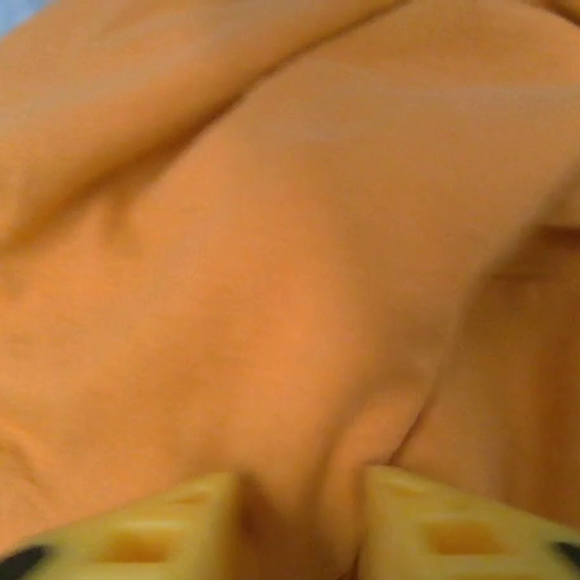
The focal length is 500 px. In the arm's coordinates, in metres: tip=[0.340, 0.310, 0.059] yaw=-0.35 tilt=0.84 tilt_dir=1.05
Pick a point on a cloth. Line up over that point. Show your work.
Cloth: pixel (292, 244)
Going straight down, the gripper lands at: (300, 493)
Offset right in the image ≈ -0.003 m
Offset up in the image ≈ 0.049 m
Image right, in the arm's axes = (cos(yaw), sin(yaw)) = (cos(-0.35), sin(-0.35)) = (0.939, -0.343)
Image up, in the arm's axes = (-sin(yaw), cos(yaw)) = (0.343, 0.939)
Move = offset right * image right + offset up * image up = -0.003 * (0.939, -0.343) + 0.049 * (0.343, 0.939) = (0.014, 0.047) m
Target = tip + move = (0.340, 0.310) + (0.014, 0.047) = (0.354, 0.357) m
Length of the move = sqrt(0.014^2 + 0.047^2) = 0.049 m
Lined up already (within 0.02 m)? 0.049 >= 0.02, so no
